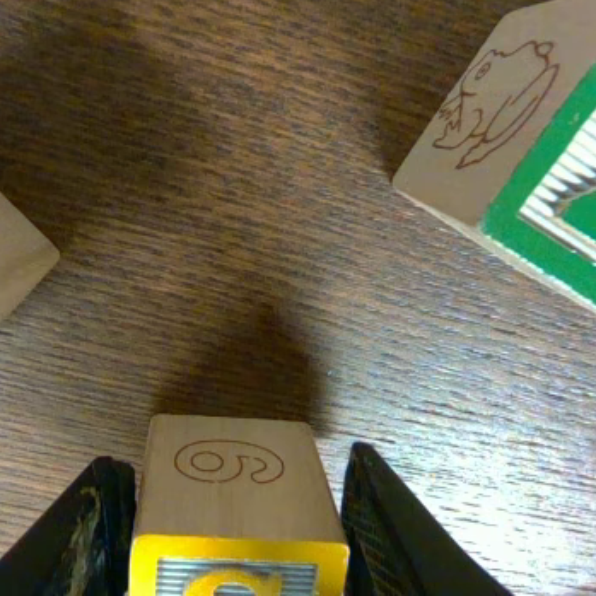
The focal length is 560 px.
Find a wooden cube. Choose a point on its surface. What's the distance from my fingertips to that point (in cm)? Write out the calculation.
Where the fingertips would meet: pixel (212, 485), depth ≈ 9.5 cm
Wooden cube: pixel (238, 526), depth ≈ 7.5 cm
Ahead = object depth - fingertip depth = 7.5 - 9.5 = -2.0 cm
Right of the fingertips ≈ 0.4 cm
Down from the fingertips ≈ -0.2 cm
Straight-line distance = √(ahead² + right² + down²) = √((-2.0)² + 0.4² + (-0.2)²) = 2.0 cm
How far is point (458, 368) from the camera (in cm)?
10.0
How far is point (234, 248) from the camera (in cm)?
9.3
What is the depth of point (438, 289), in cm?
9.5
